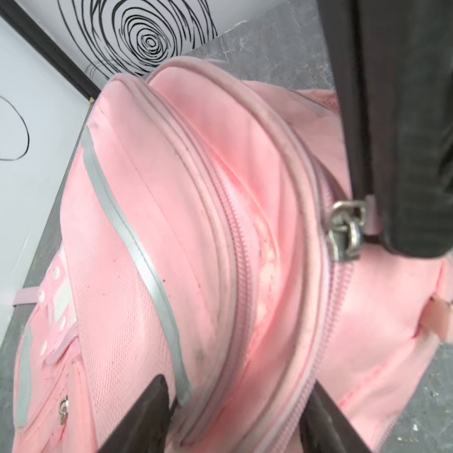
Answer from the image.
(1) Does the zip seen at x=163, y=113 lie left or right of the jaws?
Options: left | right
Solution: left
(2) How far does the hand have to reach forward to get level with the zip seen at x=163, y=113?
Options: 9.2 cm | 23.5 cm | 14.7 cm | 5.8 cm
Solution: 5.8 cm
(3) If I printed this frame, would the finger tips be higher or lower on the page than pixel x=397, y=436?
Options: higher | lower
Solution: higher
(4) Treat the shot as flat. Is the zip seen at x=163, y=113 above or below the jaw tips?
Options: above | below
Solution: above
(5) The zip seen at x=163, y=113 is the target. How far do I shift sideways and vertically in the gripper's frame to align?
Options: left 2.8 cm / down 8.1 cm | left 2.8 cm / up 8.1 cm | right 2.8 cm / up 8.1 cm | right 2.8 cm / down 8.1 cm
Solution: left 2.8 cm / up 8.1 cm
